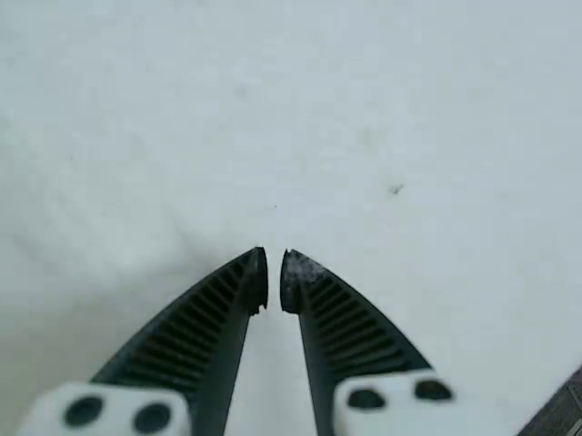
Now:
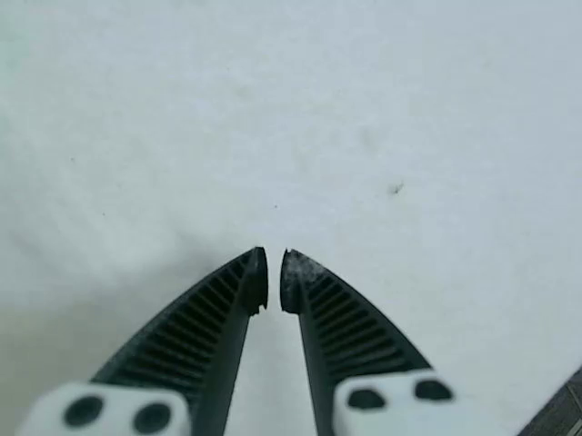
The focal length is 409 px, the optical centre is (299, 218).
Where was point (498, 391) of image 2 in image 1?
[498, 391]
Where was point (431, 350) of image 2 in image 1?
[430, 349]
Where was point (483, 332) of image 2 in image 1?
[483, 332]
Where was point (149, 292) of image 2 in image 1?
[149, 293]
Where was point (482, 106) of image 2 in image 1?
[482, 106]
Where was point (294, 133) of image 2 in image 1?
[293, 134]
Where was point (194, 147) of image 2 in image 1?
[193, 148]
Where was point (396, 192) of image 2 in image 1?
[395, 192]
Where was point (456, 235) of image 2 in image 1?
[455, 235]
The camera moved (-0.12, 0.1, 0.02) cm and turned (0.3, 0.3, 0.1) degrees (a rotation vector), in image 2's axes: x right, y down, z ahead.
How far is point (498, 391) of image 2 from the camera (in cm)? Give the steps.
Same point in image 1: (498, 391)
Lens distortion: small
Without the rotation = (498, 391) rotated by (-0.3, -0.3, -0.1) degrees = (496, 393)
Disparity in x = 496 - 498 = -2 px, too small to triangulate
Depth by eye ~ 19.4 cm
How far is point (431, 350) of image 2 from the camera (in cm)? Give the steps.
Same point in image 1: (430, 349)
Lens distortion: small
Without the rotation = (430, 349) rotated by (-0.3, -0.3, -0.1) degrees = (428, 351)
Disparity in x = 428 - 431 = -3 px, too small to triangulate
Depth by eye ~ 18.2 cm
